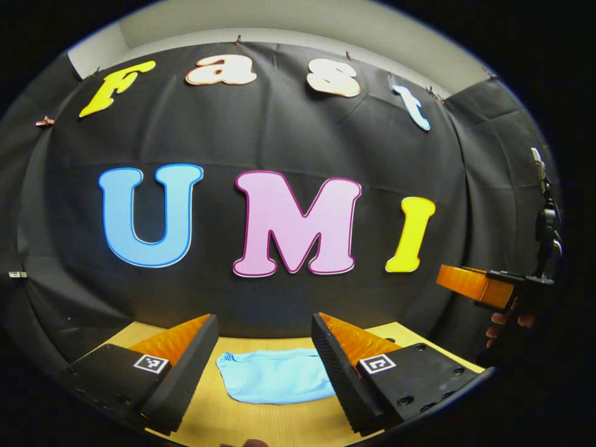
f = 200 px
[INFO] larger camera distance the point at [366, 168] or the point at [145, 230]: point at [366, 168]
[INFO] measured depth of the point at [264, 160] (cm): 47.8
[INFO] the point at [372, 263] observed depth (cm): 56.3
[INFO] depth to the point at [160, 95] (cm): 38.9
